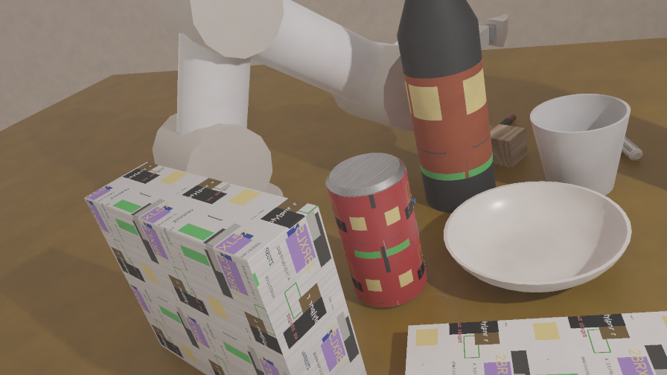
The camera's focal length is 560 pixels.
Please determine how far apart the spot at 300,256 and the bowl at 537,236 are. Give it in cm.
=> As the crow flies, the spot at 300,256 to the bowl at 537,236 is 28 cm.
the depth at the can at 378,228 in cm?
=> The can at 378,228 lies at roughly 44 cm from the camera.
How far from the camera would you say the box at 229,274 is in cm?
=> The box at 229,274 appears at a camera distance of 33 cm.
Would the spot at 498,275 be farther from the viewpoint than the block at 508,144?
=> no
Out of the spot at 300,256 and the bowl at 537,236, which one is the farther away?
=> Looking at the spot at 300,256 and the bowl at 537,236, the one further back is the bowl at 537,236.
Estimate depth: the spot at 277,152. Give it in cm.
=> From the lens, the spot at 277,152 is about 83 cm away.
